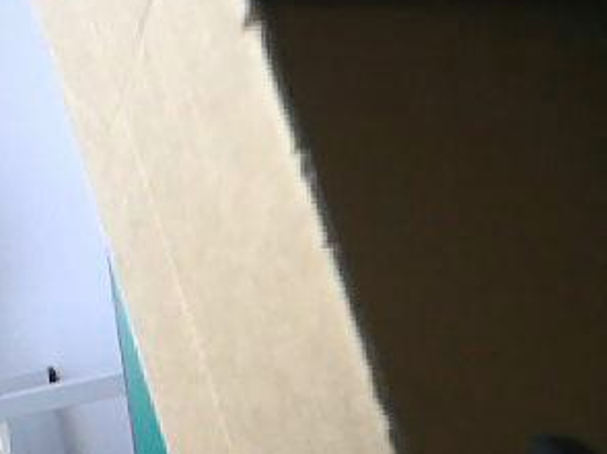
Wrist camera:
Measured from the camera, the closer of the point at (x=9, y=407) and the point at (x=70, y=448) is the point at (x=9, y=407).
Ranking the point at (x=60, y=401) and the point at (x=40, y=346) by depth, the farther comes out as the point at (x=40, y=346).
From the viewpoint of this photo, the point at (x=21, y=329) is 3.3m away.
